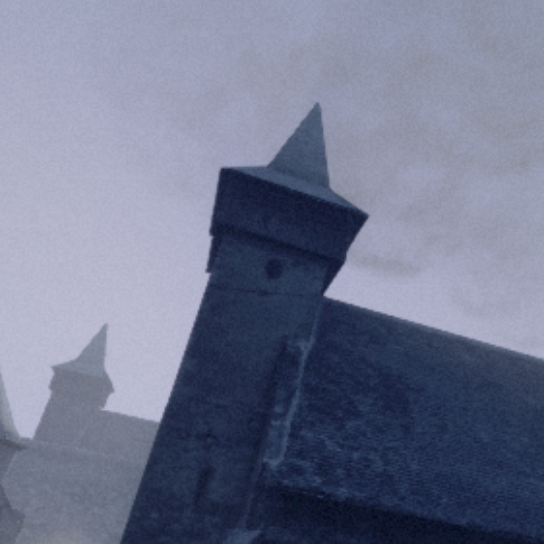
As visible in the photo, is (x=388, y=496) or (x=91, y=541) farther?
(x=91, y=541)

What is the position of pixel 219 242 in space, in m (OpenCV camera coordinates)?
(-1.36, -0.80, 19.27)

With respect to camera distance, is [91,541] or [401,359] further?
[91,541]

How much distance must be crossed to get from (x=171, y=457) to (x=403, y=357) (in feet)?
22.9

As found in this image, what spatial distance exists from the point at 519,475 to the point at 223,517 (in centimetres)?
751

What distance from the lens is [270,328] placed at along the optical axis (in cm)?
1733

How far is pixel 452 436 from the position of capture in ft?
51.2

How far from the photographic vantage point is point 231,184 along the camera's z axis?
60.9 feet

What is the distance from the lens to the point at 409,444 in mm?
15015

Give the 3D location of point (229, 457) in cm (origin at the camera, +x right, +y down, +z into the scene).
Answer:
(-93, 469, 1589)

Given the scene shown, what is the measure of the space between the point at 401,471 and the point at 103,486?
2833 centimetres

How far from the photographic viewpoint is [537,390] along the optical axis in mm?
18271

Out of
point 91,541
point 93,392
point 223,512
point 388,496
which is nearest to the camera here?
point 388,496

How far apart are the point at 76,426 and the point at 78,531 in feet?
58.0

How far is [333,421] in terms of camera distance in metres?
15.1

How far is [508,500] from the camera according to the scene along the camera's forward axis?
1411 cm

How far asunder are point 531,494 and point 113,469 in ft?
101

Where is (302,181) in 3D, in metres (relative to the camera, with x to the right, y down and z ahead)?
(1.13, -2.81, 19.96)

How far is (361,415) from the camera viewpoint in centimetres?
1552

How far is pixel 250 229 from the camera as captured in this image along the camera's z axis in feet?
59.5

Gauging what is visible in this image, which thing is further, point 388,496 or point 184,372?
point 184,372

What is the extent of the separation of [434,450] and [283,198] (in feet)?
27.6

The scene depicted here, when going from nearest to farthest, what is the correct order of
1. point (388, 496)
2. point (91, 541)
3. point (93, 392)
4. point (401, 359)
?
1. point (388, 496)
2. point (401, 359)
3. point (91, 541)
4. point (93, 392)
